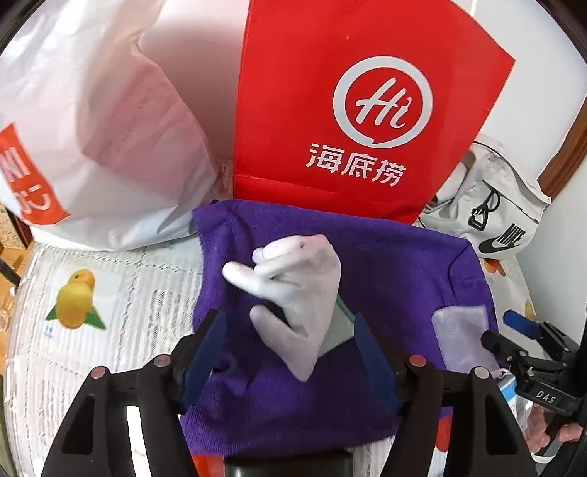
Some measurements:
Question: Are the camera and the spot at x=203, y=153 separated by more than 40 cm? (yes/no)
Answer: No

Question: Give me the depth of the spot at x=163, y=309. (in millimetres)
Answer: 178 mm

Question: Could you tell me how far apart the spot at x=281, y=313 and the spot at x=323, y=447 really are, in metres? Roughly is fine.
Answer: 0.11 m

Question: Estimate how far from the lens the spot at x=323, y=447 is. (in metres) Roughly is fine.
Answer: 0.11 m

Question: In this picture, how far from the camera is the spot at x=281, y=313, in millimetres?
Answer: 178 mm

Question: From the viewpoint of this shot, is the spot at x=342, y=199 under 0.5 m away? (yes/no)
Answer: Yes

